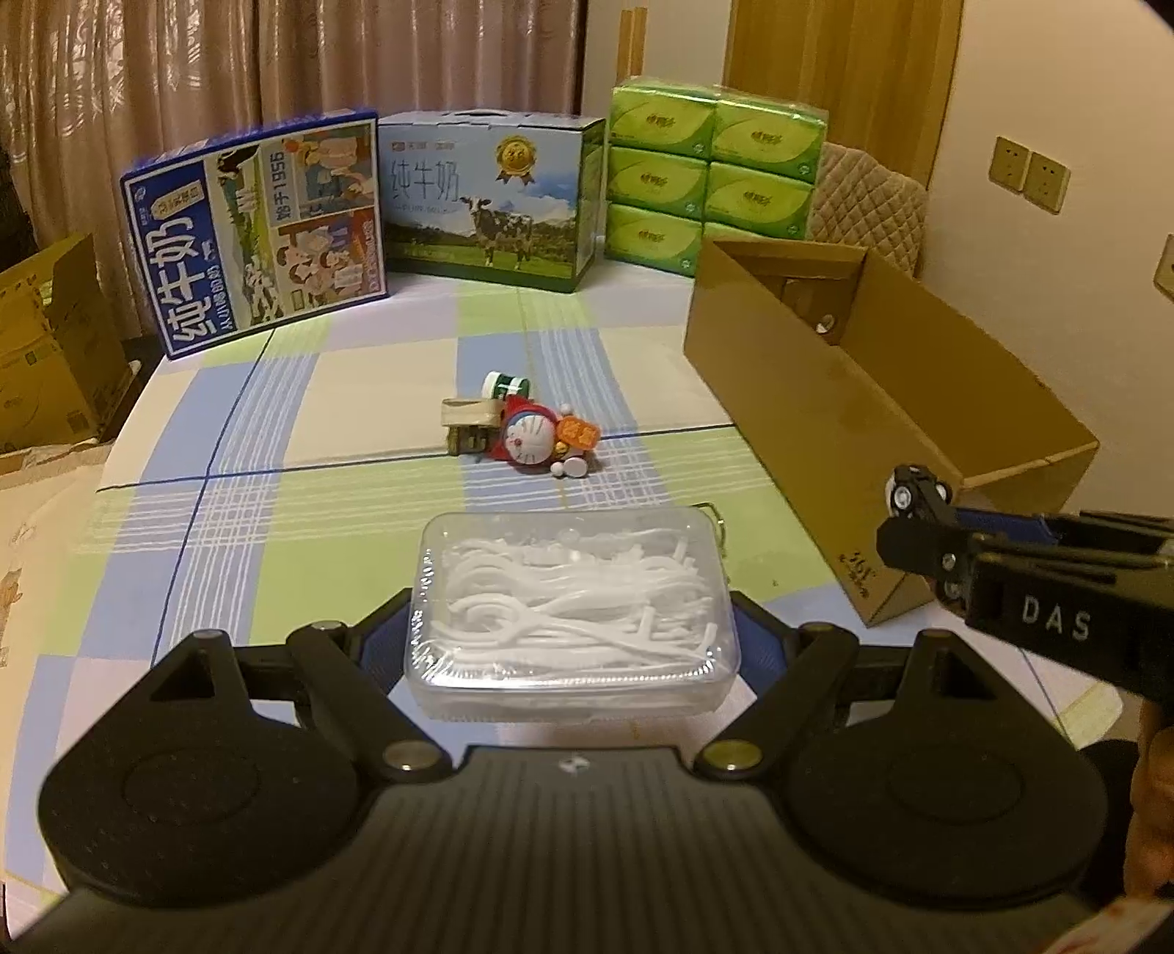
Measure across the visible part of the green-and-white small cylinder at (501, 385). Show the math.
True span: about 4.0 cm
Endpoints: (482, 385), (530, 385)
Apparent span = 530 - 482 = 48 px
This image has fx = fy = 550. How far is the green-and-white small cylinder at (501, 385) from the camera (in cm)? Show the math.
Distance from the camera = focal length * true span / apparent span = 550 * 4.0 / 48 = 45.8 cm
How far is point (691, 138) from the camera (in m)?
0.573
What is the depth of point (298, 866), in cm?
3.9
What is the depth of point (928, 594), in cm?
31.3
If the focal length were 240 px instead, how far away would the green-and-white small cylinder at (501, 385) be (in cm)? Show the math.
Distance from the camera = focal length * true span / apparent span = 240 * 4.0 / 48 = 20.0 cm
